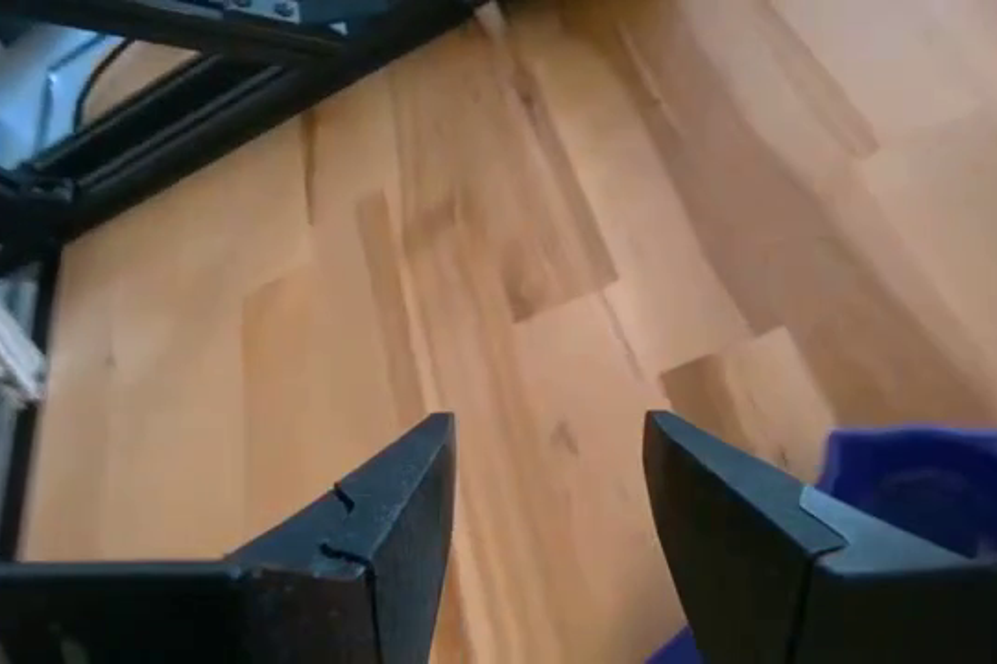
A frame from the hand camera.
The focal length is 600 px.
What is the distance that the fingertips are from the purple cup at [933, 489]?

It measures 11.7 centimeters.

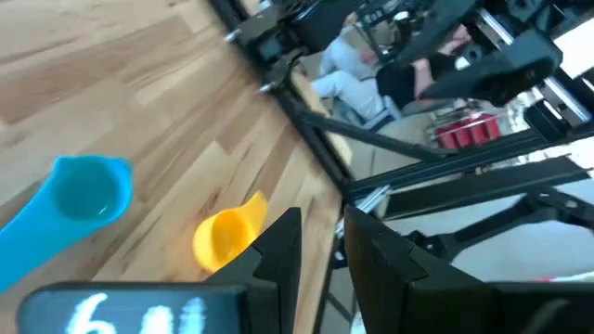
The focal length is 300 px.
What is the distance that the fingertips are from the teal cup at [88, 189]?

It measures 24.3 centimeters.

